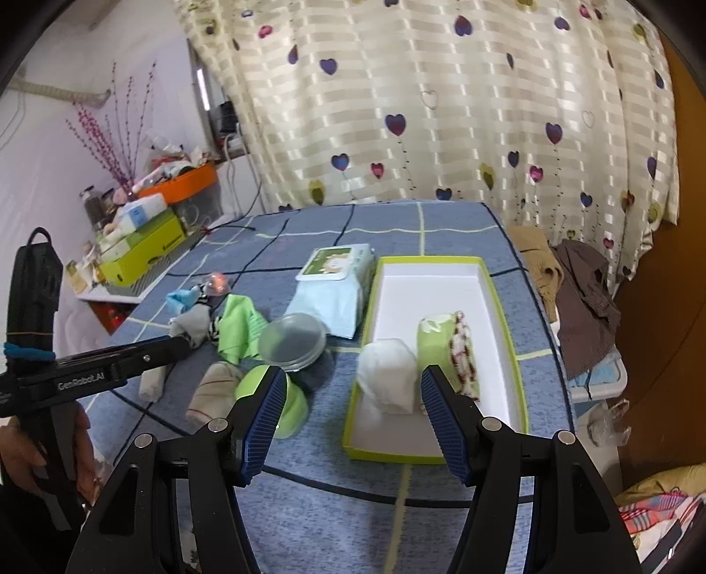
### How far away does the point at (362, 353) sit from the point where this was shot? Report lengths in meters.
around 0.233 meters

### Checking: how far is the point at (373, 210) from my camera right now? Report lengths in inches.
around 24.9 inches

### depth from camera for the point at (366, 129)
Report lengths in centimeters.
around 61.5 centimeters

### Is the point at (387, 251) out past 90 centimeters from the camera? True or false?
false

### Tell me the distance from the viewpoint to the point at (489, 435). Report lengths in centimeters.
around 6.7 centimeters

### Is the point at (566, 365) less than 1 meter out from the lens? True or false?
true

